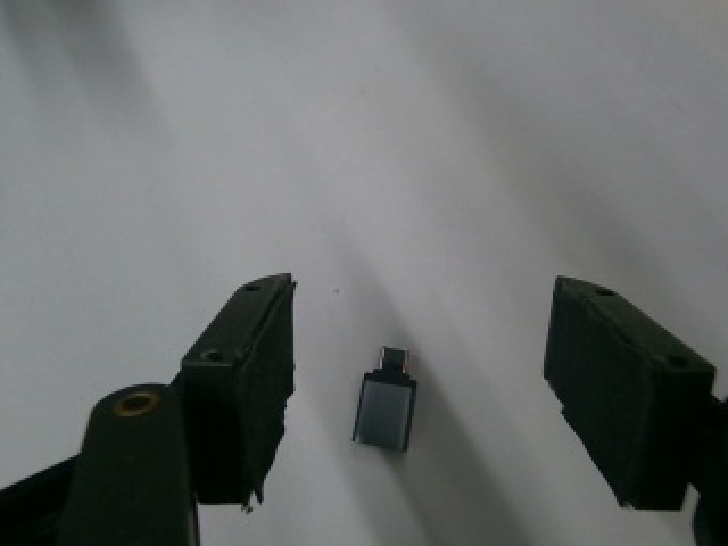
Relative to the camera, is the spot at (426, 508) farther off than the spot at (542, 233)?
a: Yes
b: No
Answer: b
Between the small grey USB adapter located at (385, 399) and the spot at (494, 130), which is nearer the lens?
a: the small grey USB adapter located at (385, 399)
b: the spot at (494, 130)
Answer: a
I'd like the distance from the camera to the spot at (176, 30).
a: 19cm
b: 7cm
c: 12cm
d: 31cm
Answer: a
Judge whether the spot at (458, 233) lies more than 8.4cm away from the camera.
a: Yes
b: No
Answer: a
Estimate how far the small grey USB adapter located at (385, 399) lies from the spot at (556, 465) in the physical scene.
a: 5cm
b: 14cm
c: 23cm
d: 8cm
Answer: a
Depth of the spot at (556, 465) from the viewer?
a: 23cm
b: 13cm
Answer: b
